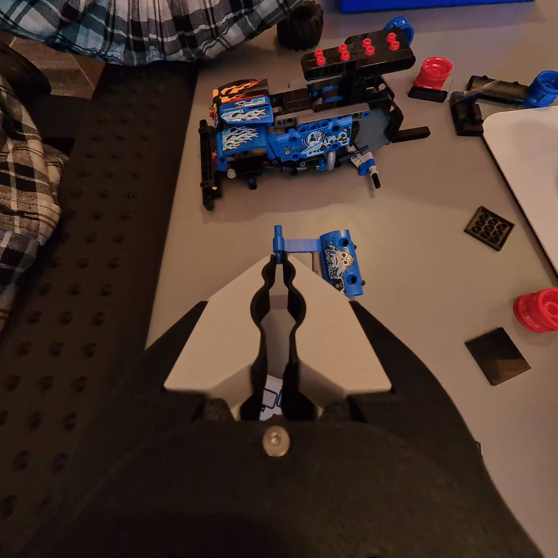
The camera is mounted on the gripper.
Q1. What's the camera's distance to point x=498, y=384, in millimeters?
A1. Depth: 169 mm.

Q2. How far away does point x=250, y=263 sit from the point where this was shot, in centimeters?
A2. 20.4 cm from the camera.

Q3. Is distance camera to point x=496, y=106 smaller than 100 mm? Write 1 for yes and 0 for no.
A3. 0

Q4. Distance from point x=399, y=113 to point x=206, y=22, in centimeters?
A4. Just about 19.8 cm.

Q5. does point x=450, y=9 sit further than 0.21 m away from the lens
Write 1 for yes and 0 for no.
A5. 1

